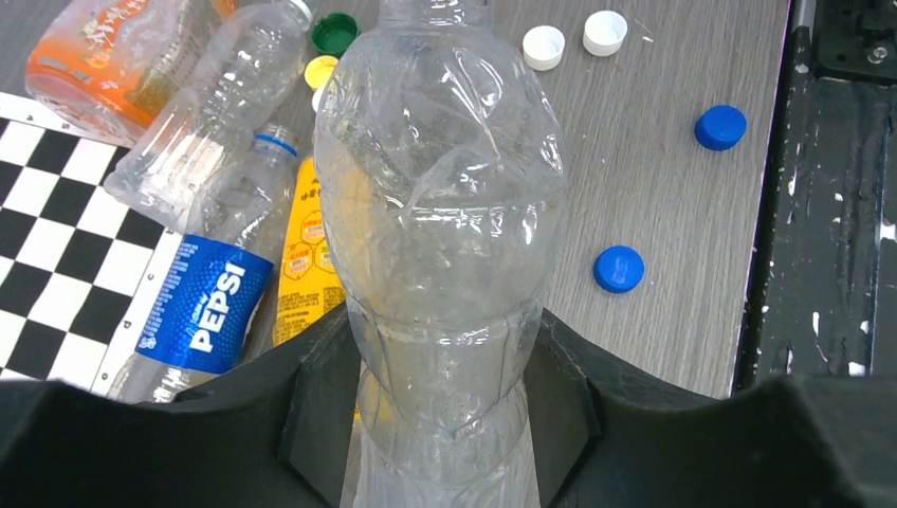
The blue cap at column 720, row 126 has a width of 3.3cm.
